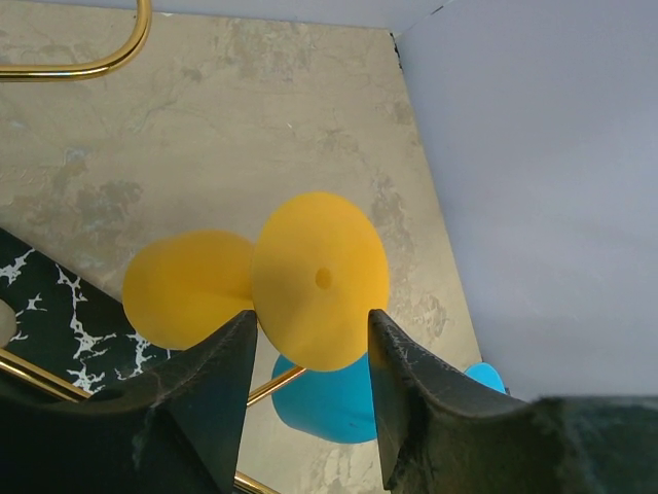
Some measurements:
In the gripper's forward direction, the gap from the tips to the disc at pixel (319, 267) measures 22 millimetres.
